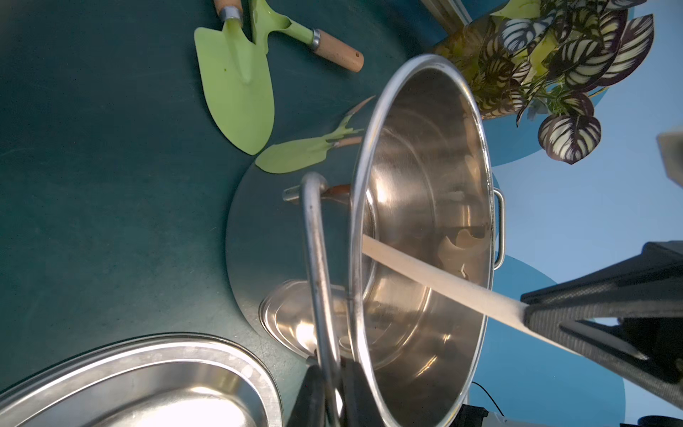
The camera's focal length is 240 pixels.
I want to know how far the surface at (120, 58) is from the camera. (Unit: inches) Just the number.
6.9

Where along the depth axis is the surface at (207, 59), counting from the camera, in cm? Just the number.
20.6

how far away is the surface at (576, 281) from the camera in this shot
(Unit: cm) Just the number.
15.3

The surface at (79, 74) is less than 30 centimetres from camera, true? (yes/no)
yes

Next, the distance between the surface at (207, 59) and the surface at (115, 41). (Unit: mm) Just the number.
59

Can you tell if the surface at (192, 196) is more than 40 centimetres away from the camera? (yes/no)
no

